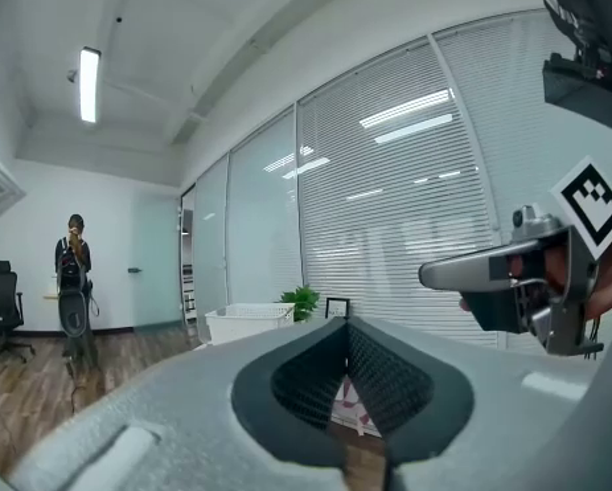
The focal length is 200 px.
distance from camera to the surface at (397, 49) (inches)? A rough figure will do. Roughly 33 inches
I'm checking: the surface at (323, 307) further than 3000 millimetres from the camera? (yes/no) No
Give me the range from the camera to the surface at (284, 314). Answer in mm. Roughly 848 millimetres
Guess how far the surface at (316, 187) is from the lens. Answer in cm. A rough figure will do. Roughly 130 centimetres
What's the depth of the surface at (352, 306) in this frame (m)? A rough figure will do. Roughly 1.11 metres
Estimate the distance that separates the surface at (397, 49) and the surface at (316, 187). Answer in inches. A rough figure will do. Roughly 44 inches
